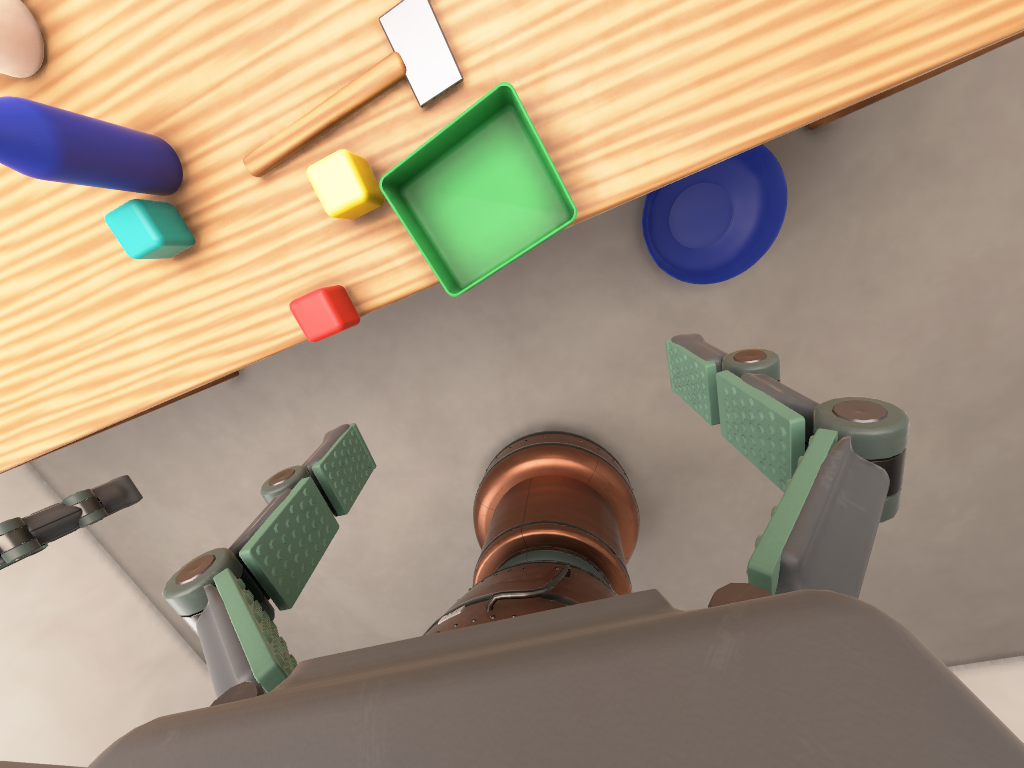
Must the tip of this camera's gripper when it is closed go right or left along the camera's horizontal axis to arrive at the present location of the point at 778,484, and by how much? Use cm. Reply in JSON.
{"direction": "right", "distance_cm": 7.1}

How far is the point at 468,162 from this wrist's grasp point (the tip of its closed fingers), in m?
0.329

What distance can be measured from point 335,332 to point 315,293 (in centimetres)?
4.5

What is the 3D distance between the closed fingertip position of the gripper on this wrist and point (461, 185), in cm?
32.2

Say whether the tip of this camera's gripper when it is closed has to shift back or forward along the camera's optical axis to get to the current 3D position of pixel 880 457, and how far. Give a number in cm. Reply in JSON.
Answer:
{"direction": "back", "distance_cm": 8.9}

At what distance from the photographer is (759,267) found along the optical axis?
1059mm

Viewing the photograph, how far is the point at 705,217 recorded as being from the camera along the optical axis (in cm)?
102.4

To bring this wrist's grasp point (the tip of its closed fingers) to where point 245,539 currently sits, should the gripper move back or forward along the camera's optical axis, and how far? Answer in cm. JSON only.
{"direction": "back", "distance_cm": 5.8}

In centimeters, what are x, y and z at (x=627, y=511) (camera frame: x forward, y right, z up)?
(111.4, 33.6, -37.1)

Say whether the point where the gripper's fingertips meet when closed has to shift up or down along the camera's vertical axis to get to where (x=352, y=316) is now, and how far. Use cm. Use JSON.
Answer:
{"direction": "up", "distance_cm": 8.8}

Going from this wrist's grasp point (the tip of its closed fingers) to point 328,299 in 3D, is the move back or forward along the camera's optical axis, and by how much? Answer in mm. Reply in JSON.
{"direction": "forward", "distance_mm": 240}

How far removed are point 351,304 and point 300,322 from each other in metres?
0.058

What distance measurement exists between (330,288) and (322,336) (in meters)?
0.053

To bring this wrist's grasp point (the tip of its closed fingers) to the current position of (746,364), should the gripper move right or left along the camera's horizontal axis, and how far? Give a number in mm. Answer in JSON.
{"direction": "right", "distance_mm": 73}

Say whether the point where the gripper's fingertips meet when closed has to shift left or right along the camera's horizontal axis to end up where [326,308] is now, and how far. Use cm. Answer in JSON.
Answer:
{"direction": "left", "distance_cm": 19.9}

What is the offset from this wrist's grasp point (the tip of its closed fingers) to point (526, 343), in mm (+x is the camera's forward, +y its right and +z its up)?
(1021, 45, 136)

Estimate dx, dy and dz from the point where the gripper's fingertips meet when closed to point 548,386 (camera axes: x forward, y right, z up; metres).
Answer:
(1.062, 0.118, 0.002)

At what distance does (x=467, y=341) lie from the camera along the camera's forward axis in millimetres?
1207

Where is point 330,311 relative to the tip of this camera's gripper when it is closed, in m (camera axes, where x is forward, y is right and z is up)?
(0.242, -0.195, 0.088)

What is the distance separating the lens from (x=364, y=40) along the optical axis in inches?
14.53
